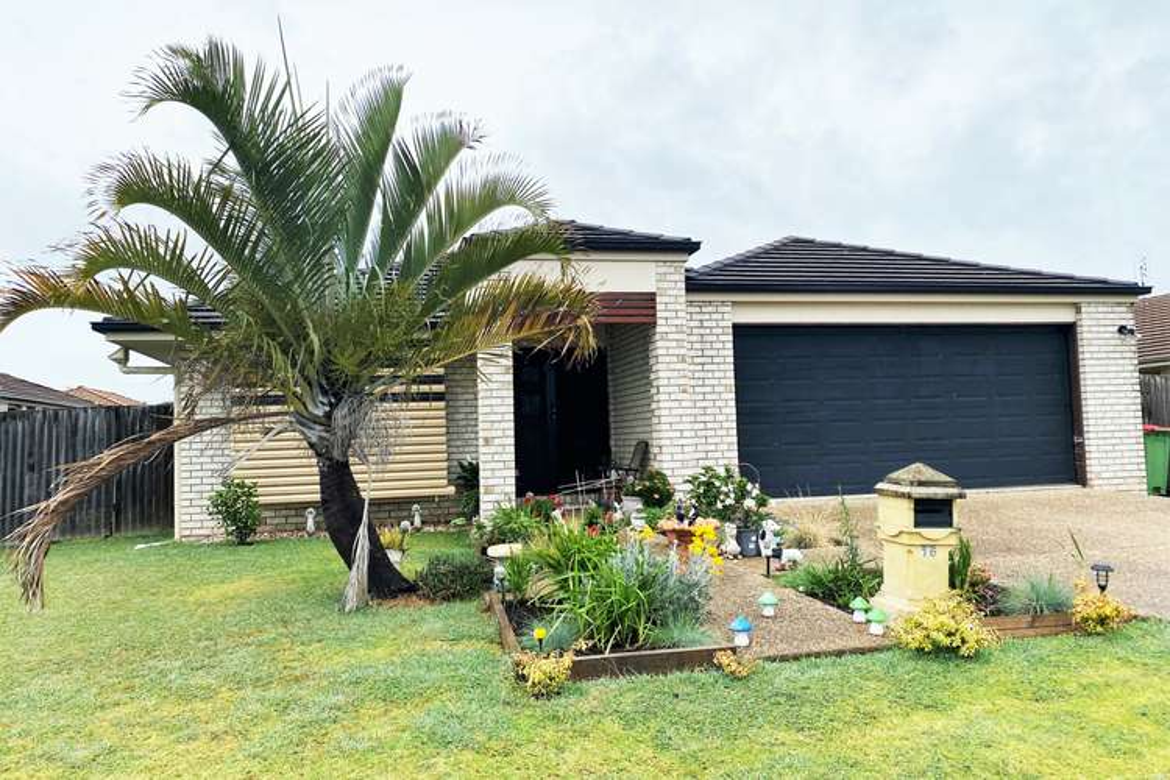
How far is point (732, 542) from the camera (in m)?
7.430
